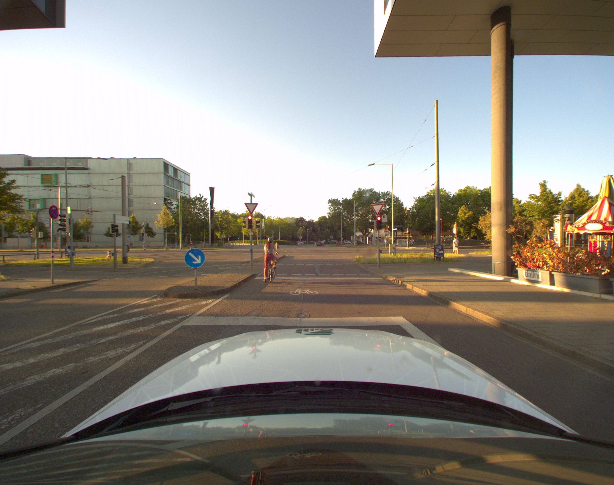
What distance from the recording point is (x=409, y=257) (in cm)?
1876

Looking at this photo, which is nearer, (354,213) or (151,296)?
(151,296)

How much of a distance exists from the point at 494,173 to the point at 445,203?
61779 mm

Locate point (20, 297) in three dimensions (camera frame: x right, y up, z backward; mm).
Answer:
(-9496, -1802, -7491)

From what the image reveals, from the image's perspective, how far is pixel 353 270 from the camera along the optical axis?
13.0 meters

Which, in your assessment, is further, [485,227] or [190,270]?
[190,270]

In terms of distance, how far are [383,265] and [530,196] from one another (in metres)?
19.7

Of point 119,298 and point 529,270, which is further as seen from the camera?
point 529,270

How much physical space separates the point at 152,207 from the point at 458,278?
81.1m

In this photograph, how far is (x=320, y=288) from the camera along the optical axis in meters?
7.87

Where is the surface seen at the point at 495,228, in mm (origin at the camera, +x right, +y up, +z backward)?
(7536, 527, -9376)

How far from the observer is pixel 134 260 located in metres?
19.7

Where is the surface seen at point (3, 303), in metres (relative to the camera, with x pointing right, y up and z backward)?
(-8.83, -1.76, -6.59)

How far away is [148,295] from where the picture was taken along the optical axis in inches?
280

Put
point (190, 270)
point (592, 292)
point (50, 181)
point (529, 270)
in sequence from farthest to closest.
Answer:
point (50, 181) → point (190, 270) → point (529, 270) → point (592, 292)

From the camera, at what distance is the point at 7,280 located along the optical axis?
34.2 ft

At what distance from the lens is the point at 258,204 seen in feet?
46.9

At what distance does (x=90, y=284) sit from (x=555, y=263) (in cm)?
1667

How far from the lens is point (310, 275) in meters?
10.9

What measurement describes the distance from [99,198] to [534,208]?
96.9 metres

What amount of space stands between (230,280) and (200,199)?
78022 millimetres

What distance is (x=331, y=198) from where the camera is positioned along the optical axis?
6833 centimetres

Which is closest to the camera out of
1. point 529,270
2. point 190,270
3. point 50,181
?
point 529,270
